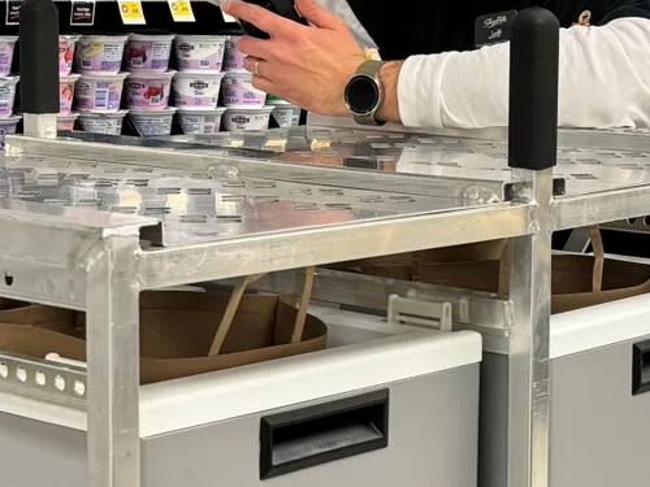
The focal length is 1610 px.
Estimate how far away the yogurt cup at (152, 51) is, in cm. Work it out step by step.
Opposite edges: (124, 54), (172, 54)
Actual span ≈ 9.8 cm
Apparent span = 172 − 124 = 48 px
Depth = focal length × actual span ÷ apparent span = 1610 × 9.8 ÷ 48 = 328.7 cm
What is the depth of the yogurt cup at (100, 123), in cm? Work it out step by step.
Opposite edges: (74, 122), (123, 122)
Actual span ≈ 9.7 cm
Apparent span = 123 − 74 = 49 px
Depth = focal length × actual span ÷ apparent span = 1610 × 9.7 ÷ 49 = 318.7 cm
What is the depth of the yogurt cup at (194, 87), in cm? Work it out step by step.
Opposite edges: (171, 89), (220, 89)
Actual span ≈ 10.1 cm
Apparent span = 220 − 171 = 49 px
Depth = focal length × actual span ÷ apparent span = 1610 × 10.1 ÷ 49 = 331.9 cm
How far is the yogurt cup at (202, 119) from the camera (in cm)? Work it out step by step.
Opposite edges: (175, 121), (222, 120)
Actual span ≈ 9.6 cm
Apparent span = √((222 − 175)² + (121 − 120)²) = 47 px
Depth = focal length × actual span ÷ apparent span = 1610 × 9.6 ÷ 47 = 328.9 cm
